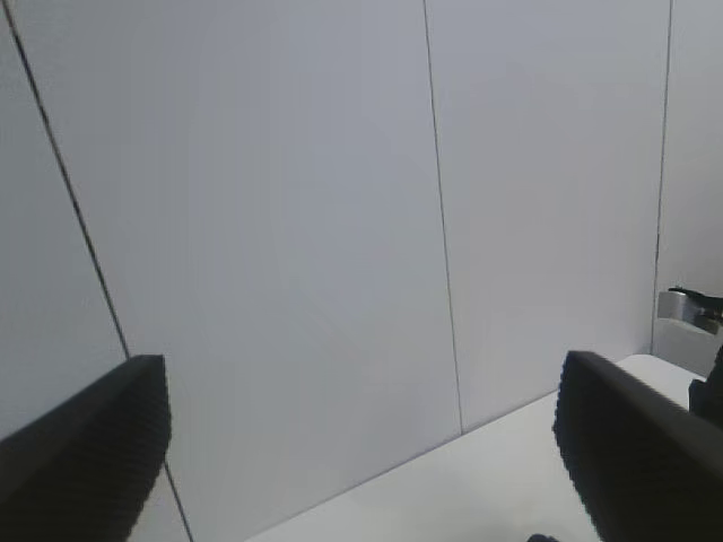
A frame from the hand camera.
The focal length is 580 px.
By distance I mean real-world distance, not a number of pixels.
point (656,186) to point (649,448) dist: 91.5 centimeters
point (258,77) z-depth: 59.0 centimeters
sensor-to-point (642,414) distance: 9.3 centimeters
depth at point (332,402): 73.5 centimeters
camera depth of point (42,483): 7.9 centimeters
